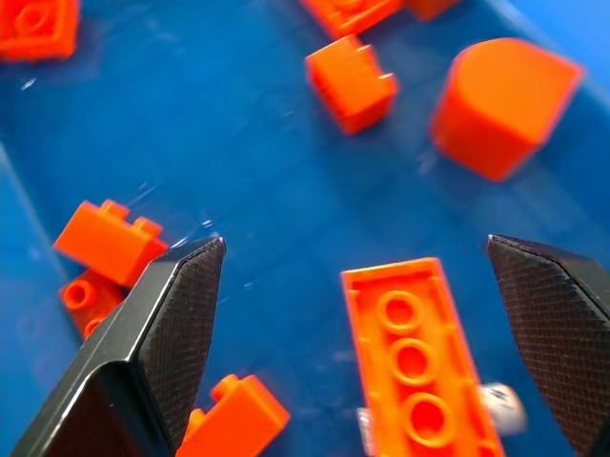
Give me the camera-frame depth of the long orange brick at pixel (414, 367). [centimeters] ~11.2 cm
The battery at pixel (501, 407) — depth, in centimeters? ~11.4 cm
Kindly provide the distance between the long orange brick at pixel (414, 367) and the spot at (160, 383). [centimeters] ~7.7 cm
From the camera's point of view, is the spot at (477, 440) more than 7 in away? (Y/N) N
